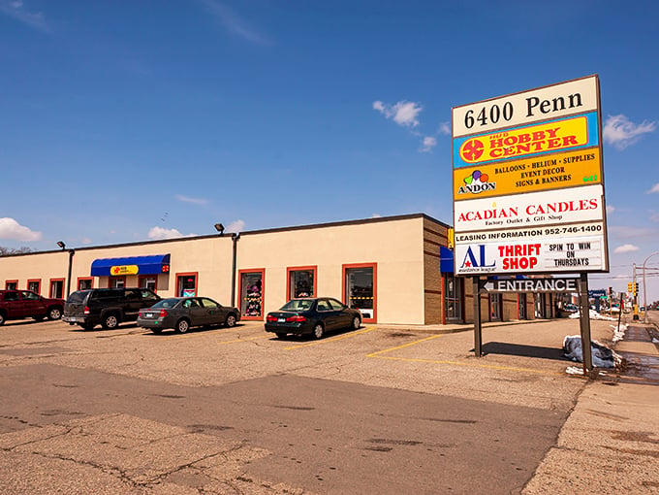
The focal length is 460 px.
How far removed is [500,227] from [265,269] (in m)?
14.8

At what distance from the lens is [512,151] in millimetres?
13289

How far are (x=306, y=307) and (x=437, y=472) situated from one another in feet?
41.3

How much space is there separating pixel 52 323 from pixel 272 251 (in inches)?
514

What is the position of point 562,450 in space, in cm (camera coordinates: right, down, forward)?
(281, 245, 558)

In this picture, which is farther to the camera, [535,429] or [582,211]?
[582,211]

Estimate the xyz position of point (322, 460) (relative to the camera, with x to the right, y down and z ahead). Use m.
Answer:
(-0.08, 2.32, 5.04)

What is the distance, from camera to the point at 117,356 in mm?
13250

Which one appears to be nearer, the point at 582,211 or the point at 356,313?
the point at 582,211

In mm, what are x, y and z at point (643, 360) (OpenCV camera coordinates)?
(9887, 3560, 14586)

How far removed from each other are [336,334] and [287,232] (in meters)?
8.06

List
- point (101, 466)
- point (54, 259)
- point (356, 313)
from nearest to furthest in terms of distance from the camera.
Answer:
point (101, 466)
point (356, 313)
point (54, 259)

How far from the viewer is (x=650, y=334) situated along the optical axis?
96.8 ft

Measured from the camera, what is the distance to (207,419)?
6660 millimetres

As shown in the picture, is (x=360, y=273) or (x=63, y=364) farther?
(x=360, y=273)

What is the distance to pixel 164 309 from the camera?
62.6ft

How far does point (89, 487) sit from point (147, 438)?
1.53 m

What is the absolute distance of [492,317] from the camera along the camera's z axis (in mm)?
30125

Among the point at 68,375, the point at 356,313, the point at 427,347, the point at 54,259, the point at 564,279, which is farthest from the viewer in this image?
the point at 54,259

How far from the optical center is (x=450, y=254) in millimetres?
22484

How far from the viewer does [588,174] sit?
11930 millimetres

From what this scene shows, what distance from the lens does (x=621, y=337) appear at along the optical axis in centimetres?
2408

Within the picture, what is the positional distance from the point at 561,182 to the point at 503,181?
154cm
